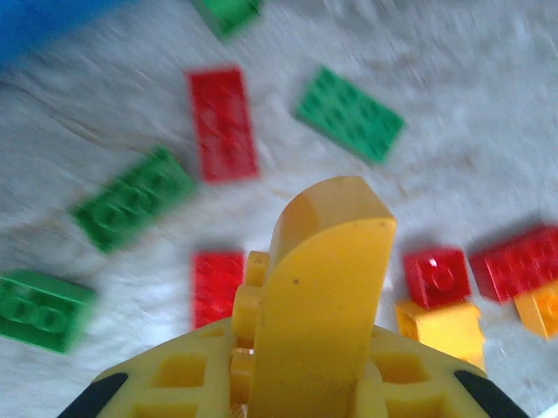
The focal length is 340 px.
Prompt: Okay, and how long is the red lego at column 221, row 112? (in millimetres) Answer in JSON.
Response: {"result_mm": 64}

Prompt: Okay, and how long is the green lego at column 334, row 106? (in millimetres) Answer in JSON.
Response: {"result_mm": 60}

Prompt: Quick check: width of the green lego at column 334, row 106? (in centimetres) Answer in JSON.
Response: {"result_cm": 3.4}

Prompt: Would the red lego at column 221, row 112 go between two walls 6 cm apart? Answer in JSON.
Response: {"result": true}

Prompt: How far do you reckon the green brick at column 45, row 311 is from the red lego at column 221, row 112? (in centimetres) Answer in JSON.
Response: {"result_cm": 14.9}

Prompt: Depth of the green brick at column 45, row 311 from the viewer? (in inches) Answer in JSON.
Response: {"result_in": 7.4}

